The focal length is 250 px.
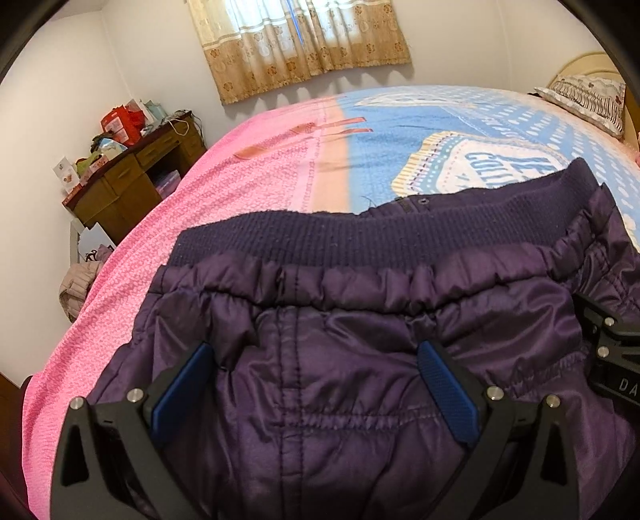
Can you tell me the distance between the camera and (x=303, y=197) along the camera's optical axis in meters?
0.27

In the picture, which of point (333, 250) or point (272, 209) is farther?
point (272, 209)

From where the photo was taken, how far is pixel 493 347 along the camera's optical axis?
0.09 meters

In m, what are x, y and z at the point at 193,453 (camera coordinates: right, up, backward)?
(-0.050, -0.075, -0.073)

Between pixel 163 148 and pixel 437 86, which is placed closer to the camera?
pixel 437 86

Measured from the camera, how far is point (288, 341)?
101 mm

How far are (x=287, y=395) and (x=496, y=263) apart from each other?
4.49 inches

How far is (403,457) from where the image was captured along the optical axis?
0.228 feet

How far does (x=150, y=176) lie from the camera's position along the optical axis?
1.36m

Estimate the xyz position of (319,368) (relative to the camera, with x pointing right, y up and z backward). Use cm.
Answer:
(0.2, -3.7, -9.2)

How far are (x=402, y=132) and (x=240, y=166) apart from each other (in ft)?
0.93

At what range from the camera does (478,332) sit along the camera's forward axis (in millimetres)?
93

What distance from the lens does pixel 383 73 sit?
1.29 m

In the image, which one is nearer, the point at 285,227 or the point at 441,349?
the point at 441,349

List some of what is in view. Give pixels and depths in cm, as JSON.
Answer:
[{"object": "bed", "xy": [248, 188], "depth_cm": 30.7}, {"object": "purple garment", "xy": [360, 360], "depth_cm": 9.5}]

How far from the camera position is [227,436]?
84 millimetres

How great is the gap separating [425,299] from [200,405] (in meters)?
0.11

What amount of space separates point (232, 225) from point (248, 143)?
1.686 feet
